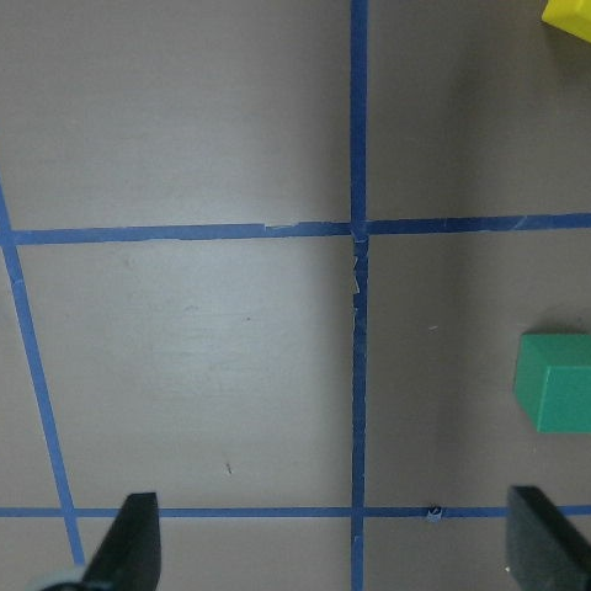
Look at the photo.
(1) From where this photo was taken, how far away is the green block @ (569, 376)?
Solution: 0.357 m
(2) To center the gripper on the green block @ (569, 376), go left or right?
Solution: Right
